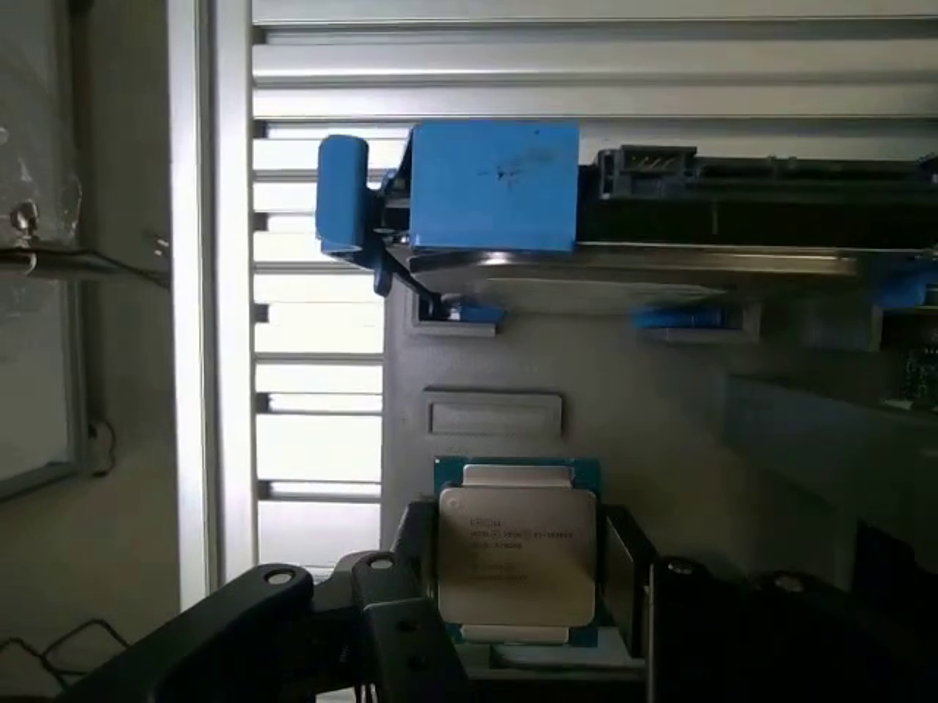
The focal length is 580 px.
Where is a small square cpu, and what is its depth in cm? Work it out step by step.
Position in the image: (516, 535)
Endpoints: (515, 640), (518, 464)
Size in the image = sqrt((518 - 515)**2 + (640 - 464)**2) = 176 px
True size ~ 4.1 cm
Distance = focal length * true size / size in the image = 580 * 4.1 / 176 = 13.5 cm
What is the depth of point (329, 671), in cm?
9.7
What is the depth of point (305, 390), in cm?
25.7
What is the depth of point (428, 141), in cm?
9.0
